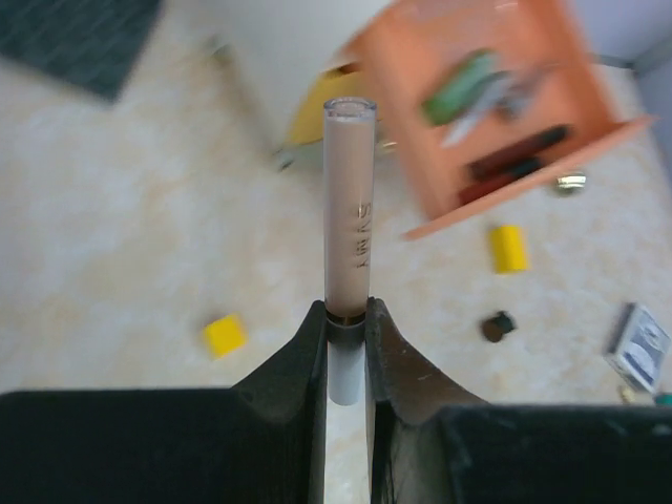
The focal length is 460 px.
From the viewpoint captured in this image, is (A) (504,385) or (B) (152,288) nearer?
(B) (152,288)

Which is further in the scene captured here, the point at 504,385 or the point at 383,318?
the point at 504,385

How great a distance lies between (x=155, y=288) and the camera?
36.1 cm

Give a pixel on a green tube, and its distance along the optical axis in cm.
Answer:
(457, 88), 27.4 cm

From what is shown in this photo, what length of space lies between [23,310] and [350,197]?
1.022 feet

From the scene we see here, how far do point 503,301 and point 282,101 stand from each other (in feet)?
1.073

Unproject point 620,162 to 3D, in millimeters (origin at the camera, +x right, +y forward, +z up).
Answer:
(418, 650, 132)

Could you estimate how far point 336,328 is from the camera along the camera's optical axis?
131mm

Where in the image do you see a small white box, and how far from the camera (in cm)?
(643,344), 53.1 cm

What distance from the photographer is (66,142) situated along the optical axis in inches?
14.41

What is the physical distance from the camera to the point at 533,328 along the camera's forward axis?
1.632ft

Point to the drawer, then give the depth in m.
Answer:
(443, 189), 0.260 m

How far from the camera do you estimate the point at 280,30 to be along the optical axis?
273 millimetres

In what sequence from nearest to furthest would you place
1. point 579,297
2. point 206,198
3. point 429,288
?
point 206,198, point 429,288, point 579,297

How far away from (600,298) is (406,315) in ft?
0.928

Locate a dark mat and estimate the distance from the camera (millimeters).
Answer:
(55, 36), 378 millimeters

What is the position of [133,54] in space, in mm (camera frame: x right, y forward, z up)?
(-178, 402, 174)

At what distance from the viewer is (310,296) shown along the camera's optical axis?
408 mm

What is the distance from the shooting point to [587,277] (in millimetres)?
554

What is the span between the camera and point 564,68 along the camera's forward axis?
1.121ft

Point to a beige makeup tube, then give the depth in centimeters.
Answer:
[348,210], 11.6 centimeters

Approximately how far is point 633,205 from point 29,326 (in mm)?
724
